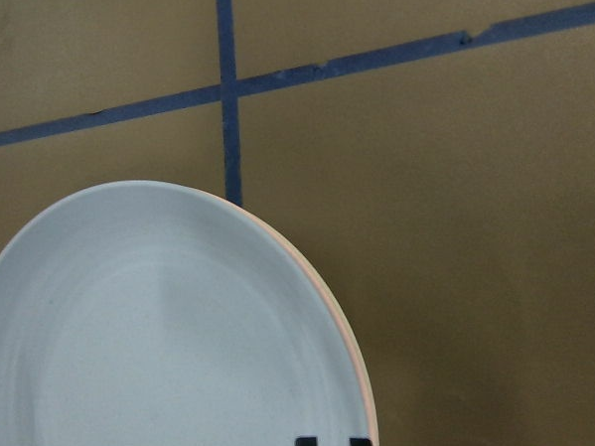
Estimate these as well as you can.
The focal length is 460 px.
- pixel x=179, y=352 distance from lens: 23.6 centimetres
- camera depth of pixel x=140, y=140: 27.8 centimetres
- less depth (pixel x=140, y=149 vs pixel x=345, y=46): pixel x=345, y=46
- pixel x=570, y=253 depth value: 20.0 centimetres
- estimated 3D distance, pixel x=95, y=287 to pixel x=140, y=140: 9.1 centimetres
